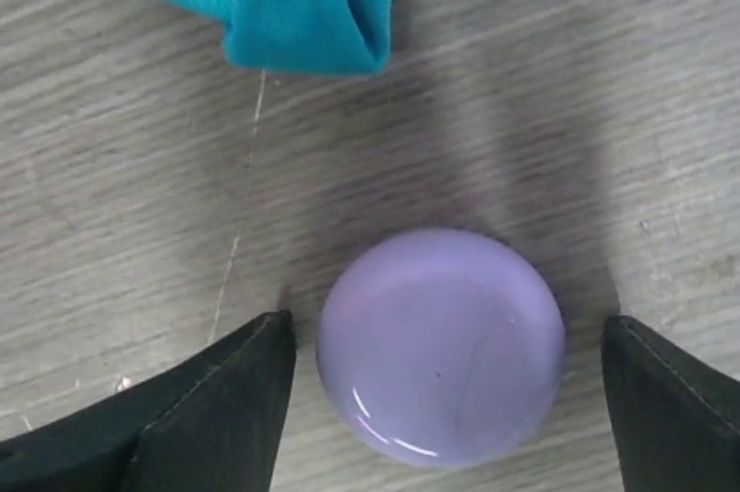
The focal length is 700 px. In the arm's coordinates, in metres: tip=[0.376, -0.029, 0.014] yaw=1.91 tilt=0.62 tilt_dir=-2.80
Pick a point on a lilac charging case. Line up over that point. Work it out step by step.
Lilac charging case: at (439, 353)
Where the gripper would land: (445, 330)
Error right in the picture: about -0.001 m
Error up in the picture: about 0.003 m
Picture right, in the arm's axes = (cos(yaw), sin(yaw)) = (cos(1.91), sin(1.91)) = (-0.333, 0.943)
Picture up, in the arm's axes = (-sin(yaw), cos(yaw)) = (-0.943, -0.333)
Move = error right * picture right + error up * picture up = -0.001 * (-0.333, 0.943) + 0.003 * (-0.943, -0.333) = (-0.002, -0.002) m
Target = tip + move = (0.376, -0.029) + (-0.002, -0.002) = (0.374, -0.031) m
Distance to move = sqrt((-0.002)^2 + (-0.002)^2) = 0.003 m
Lined up already (within 0.02 m)? 0.003 < 0.02, so yes
